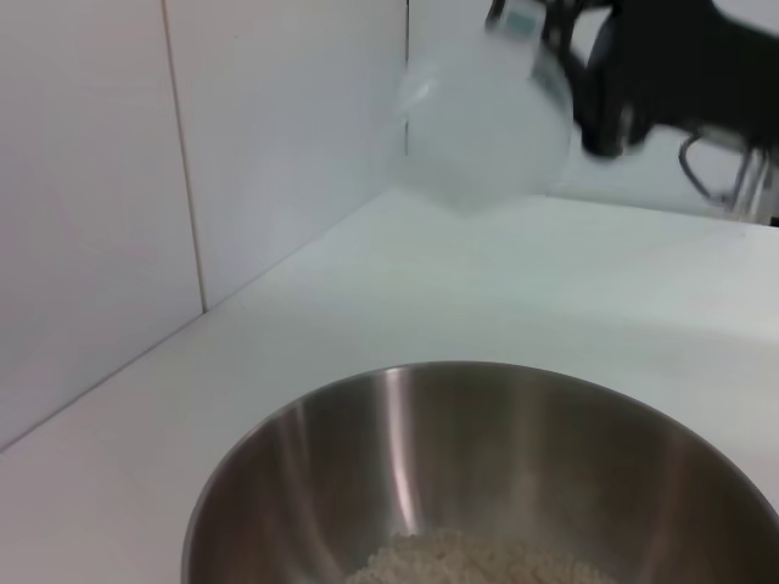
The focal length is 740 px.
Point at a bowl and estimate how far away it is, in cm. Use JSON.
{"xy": [402, 451], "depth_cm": 38.4}
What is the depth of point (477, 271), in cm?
67.8
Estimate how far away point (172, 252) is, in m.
0.552
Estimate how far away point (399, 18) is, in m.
0.816
